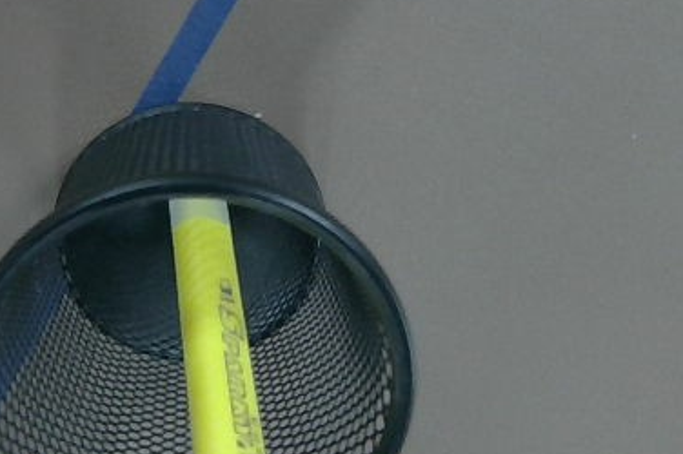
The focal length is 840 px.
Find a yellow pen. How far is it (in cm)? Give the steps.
Location: (218, 404)
Edge pixels: (188, 390), (252, 380)
Span in pixels = sqrt((252 - 188)**2 + (390 - 380)**2) = 65 px
Physical span ~ 1.4 cm
Distance from the camera = focal length * physical span / span in pixels = 840 * 1.4 / 65 = 18.1 cm
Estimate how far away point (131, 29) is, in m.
0.244
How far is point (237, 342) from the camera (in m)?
0.189
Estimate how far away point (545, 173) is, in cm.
26.5
